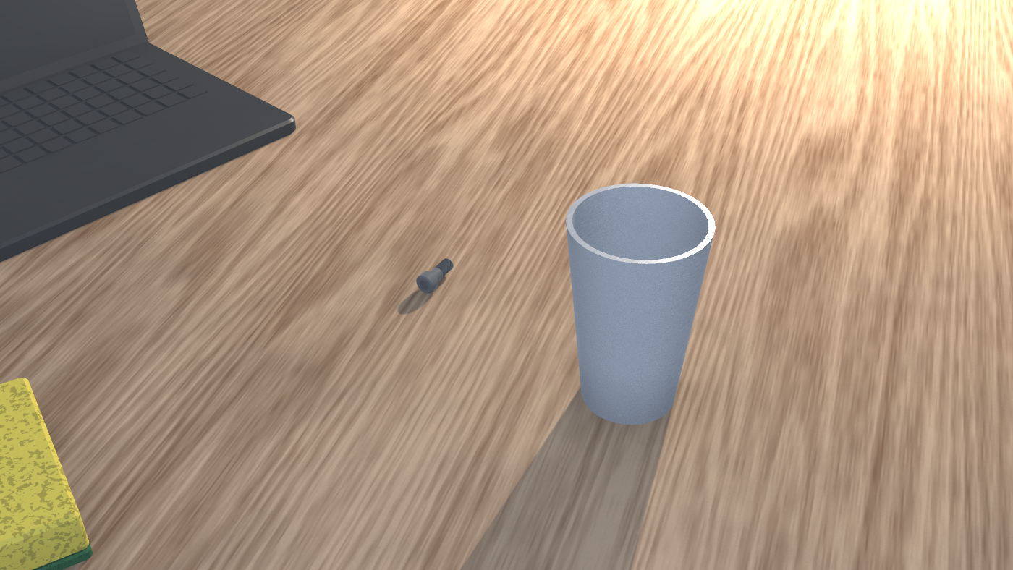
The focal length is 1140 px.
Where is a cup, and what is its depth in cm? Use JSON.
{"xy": [635, 295], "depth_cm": 52.7}
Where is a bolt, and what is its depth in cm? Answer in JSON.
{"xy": [433, 276], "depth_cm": 67.6}
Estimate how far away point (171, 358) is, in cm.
63.3
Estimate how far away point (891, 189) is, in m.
0.773
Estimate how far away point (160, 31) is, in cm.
100.0
